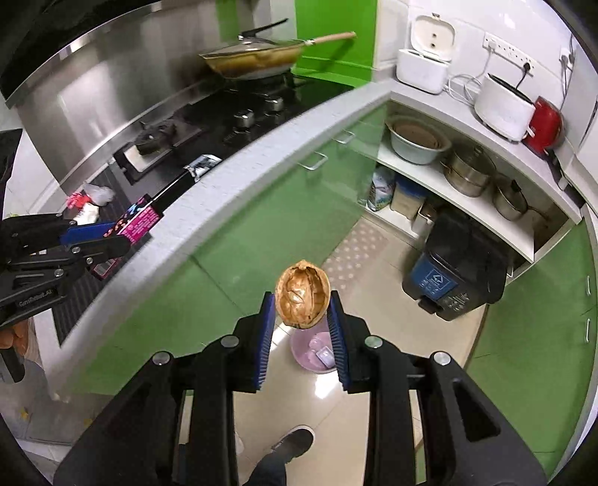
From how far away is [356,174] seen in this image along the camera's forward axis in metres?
0.818

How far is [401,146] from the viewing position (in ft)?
2.897

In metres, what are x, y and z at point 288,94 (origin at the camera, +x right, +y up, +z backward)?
(-0.032, 0.444, -0.589)

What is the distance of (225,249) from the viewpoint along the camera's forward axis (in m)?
0.427

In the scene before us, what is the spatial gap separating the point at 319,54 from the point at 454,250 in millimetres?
949

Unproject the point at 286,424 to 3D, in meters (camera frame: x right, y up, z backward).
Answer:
(-0.056, -0.771, -0.747)

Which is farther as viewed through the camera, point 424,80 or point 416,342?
point 416,342

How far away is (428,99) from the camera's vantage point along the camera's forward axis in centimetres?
61.7

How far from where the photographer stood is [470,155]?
773 mm

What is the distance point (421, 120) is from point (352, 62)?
50.1cm

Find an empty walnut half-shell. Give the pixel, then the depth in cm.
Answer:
(303, 295), 12.2 cm

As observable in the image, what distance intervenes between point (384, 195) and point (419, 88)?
59.6 cm

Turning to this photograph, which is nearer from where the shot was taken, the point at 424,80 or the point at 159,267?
the point at 159,267

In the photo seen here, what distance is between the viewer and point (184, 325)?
434mm

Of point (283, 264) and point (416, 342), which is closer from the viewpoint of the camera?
point (283, 264)

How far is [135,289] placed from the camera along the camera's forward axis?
27.5 centimetres

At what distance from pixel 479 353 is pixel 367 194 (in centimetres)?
99.9

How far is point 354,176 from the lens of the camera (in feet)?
2.638
